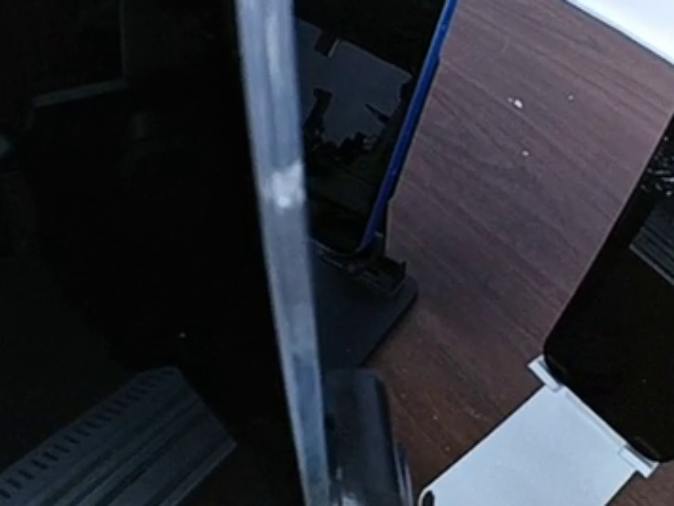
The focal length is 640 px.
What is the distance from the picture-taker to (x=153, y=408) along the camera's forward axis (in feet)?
0.27

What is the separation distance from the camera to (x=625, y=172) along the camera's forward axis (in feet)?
1.39

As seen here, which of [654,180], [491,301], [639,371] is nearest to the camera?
[654,180]

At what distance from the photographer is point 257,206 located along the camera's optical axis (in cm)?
5.8

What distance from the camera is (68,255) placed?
0.07 metres

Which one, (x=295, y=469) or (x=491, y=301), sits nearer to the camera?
(x=295, y=469)

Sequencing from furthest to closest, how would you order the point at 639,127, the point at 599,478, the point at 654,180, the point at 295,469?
the point at 639,127 → the point at 599,478 → the point at 654,180 → the point at 295,469

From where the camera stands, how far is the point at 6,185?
0.216 ft

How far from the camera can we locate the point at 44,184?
0.219 feet

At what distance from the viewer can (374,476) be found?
0.259 ft

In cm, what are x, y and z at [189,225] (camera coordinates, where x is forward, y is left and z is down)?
(6.6, 1.5, -0.3)

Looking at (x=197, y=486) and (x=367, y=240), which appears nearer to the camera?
(x=197, y=486)

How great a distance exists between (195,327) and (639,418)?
201 millimetres

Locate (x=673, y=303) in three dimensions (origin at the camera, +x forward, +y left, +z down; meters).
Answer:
(0.190, -0.110, 0.018)

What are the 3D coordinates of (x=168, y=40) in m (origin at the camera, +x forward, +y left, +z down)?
(0.056, 0.016, -0.019)

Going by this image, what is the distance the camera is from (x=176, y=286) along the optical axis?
0.07 m

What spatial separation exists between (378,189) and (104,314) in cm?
17.1

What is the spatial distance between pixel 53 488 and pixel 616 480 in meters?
0.28

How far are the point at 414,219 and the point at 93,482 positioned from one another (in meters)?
0.32

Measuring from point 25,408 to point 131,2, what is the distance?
55 millimetres

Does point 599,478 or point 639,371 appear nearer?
point 639,371

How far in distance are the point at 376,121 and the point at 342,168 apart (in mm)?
25

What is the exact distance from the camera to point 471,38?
1.703 ft
